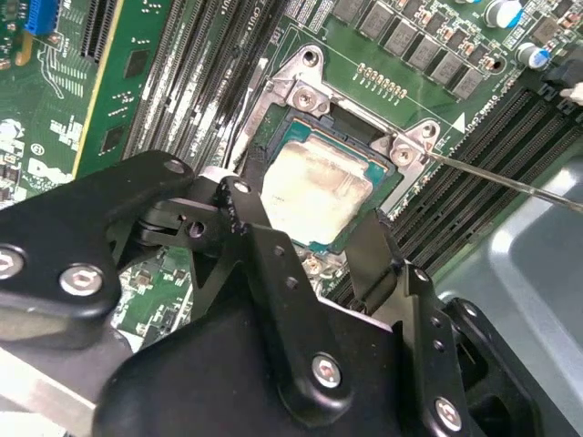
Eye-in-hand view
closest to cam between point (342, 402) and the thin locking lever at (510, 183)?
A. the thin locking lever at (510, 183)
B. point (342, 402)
B. point (342, 402)
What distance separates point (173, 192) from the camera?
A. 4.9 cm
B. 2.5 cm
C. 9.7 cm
C. 9.7 cm
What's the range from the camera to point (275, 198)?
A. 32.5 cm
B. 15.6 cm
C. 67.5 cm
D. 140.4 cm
B. 15.6 cm
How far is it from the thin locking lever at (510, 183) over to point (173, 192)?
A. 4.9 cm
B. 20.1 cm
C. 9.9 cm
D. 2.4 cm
C. 9.9 cm
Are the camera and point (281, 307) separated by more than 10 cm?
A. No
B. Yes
A. No
